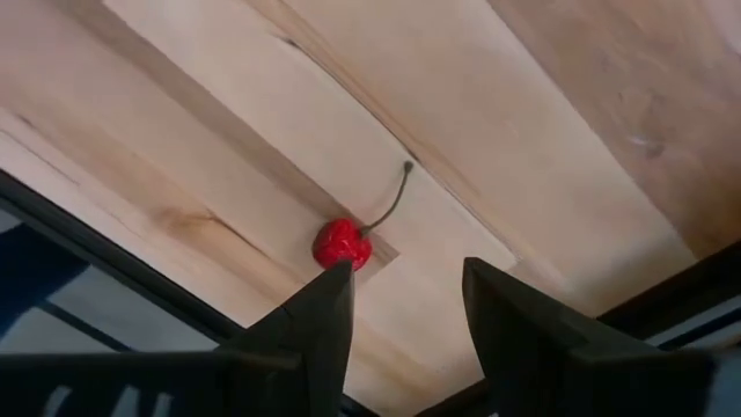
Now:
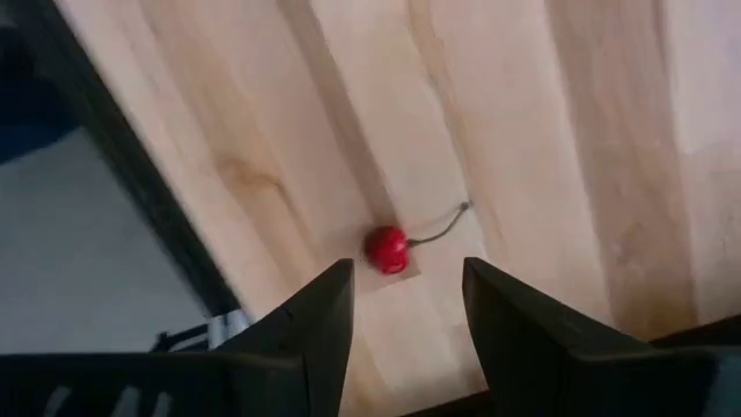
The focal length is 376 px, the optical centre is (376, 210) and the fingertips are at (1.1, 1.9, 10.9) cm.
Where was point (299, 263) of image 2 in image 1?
[274, 282]
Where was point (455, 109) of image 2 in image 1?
[336, 58]
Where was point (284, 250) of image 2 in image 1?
[254, 274]
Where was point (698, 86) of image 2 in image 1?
out of view
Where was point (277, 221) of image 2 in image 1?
[232, 250]
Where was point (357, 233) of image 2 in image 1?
[312, 235]
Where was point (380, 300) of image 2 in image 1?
[372, 292]
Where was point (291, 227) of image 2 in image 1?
[248, 251]
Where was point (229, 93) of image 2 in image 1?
[122, 152]
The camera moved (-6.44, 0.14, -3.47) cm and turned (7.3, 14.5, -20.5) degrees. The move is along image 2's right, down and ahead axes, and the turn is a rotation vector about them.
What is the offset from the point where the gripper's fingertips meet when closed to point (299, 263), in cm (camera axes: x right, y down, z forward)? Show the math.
Same point in image 1: (274, 282)
Lens distortion: small
Corrected for the turn = (274, 282) rotated by (-7.3, -14.5, 20.5) degrees = (127, 279)
Shift in x = 127 − 299 = -172 px
Pixels from centre = 127 − 376 = -249 px
Depth = (focal length × move right − pixels from centre × move ahead) / shift = (376 × (-6.44) − (-249) × (-3.47)) / (-172) = (-2421.44 − 864.03) / (-172) = -3285.47 / (-172) = 19.1 cm
Right of the camera = (x − centre x) × depth / focal length = (299 − 376) × 19.1 / 376 = -3.9 cm
Down from the camera = (y − centre y) × depth / focal length = (263 − 210) × 19.1 / 376 = 2.7 cm
Offset = (right, down, depth) − fingertips = (-3.9, 2.7, 19.1) − (1.1, 1.9, 10.9) = (-5.0, 0.8, 8.2) cm
Between the fingers? no
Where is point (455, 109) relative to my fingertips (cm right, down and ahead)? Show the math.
Same point in image 1: (336, 58)
Lens distortion: small
Corrected for the turn = (336, 58) rotated by (-7.3, -14.5, 20.5) degrees = (290, 84)
Shift in x = 290 − 455 = -165 px
Pixels from centre = 290 − 376 = -86 px
Depth = (focal length × move right − pixels from centre × move ahead) / shift = (376 × (-6.44) − (-86) × (-3.47)) / (-165) = (-2421.44 − 298.42) / (-165) = -2719.86 / (-165) = 16.5 cm
Right of the camera = (x − centre x) × depth / focal length = (455 − 376) × 16.5 / 376 = 3.5 cm
Down from the camera = (y − centre y) × depth / focal length = (109 − 210) × 16.5 / 376 = -4.4 cm
Offset = (right, down, depth) − fingertips = (3.5, -4.4, 16.5) − (1.1, 1.9, 10.9) = (2.4, -6.3, 5.6) cm
Between the fingers? no
